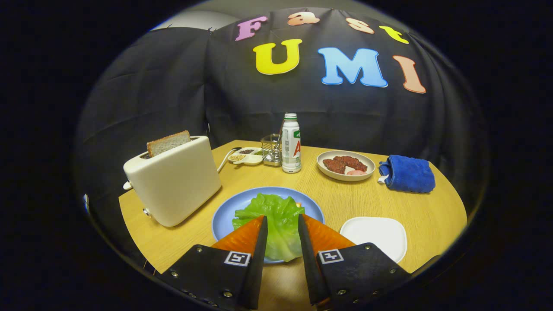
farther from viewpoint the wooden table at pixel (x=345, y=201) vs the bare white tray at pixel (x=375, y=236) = wooden table
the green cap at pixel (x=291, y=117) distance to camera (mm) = 395
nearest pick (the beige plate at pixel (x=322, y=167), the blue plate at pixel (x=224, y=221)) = blue plate
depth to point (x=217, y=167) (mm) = 484
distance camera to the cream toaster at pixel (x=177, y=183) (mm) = 212
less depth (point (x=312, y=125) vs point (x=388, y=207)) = point (x=388, y=207)
